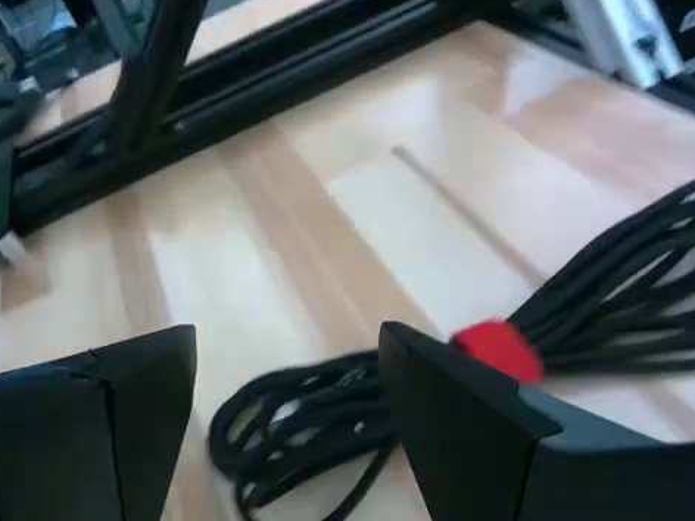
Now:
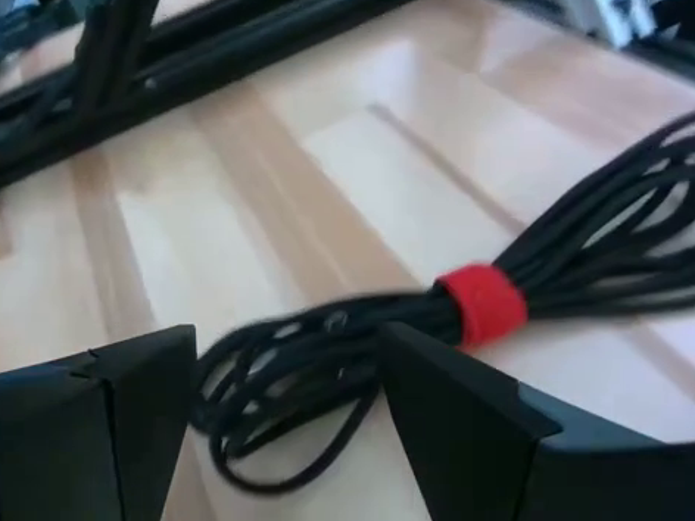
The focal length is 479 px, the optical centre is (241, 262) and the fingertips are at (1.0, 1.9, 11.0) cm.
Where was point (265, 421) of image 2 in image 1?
[289, 470]
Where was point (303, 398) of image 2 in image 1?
[325, 446]
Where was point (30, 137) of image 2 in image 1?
[68, 179]
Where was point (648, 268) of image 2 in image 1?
[667, 326]
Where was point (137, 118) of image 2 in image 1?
[167, 160]
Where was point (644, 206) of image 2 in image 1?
[663, 263]
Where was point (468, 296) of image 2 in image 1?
[482, 351]
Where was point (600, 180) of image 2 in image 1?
[618, 237]
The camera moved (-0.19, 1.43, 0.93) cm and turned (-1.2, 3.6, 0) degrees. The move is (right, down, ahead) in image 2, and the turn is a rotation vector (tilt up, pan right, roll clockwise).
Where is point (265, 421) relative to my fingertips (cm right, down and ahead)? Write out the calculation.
Match in image 1: (289, 470)
Lens distortion: small
Without the rotation = (289, 470) rotated by (1.2, -3.6, 0) degrees = (258, 457)
Parallax in y = 457 - 421 = 36 px
Pixels from centre = 457 - 262 = 195 px
Depth = (focal length × move down - pixels from centre × move ahead) / parallax = (479 × 1.43 - 195 × 0.93) / 36 = (684.97 - 181.35) / 36 = 503.62 / 36 = 14.0 cm
Right of the camera = (x - centre x) × depth / focal length = (265 - 241) × 14.0 / 479 = 0.7 cm
Down from the camera = (y - centre y) × depth / focal length = (421 - 262) × 14.0 / 479 = 4.6 cm
Offset = (right, down, depth) - fingertips = (0.7, 4.6, 14.0) - (1.0, 1.9, 11.0) = (-0.3, 2.7, 3.0) cm
Would closing now pinch that exact spot? no
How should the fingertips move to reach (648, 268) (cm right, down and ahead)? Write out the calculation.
Match in image 1: (667, 326)
Lens distortion: small
Without the rotation = (667, 326) rotated by (1.2, -3.6, 0) degrees = (615, 313)
Parallax in y = 313 - 268 = 45 px
Pixels from centre = 313 - 262 = 51 px
Depth = (focal length × move down - pixels from centre × move ahead) / parallax = (479 × 1.43 - 51 × 0.93) / 45 = (684.97 - 47.43) / 45 = 637.54 / 45 = 14.2 cm
Right of the camera = (x - centre x) × depth / focal length = (648 - 241) × 14.2 / 479 = 12.1 cm
Down from the camera = (y - centre y) × depth / focal length = (268 - 262) × 14.2 / 479 = 0.2 cm
Offset = (right, down, depth) - fingertips = (12.1, 0.2, 14.2) - (1.0, 1.9, 11.0) = (11.1, -1.7, 3.2) cm
Would closing now pinch that exact spot? no
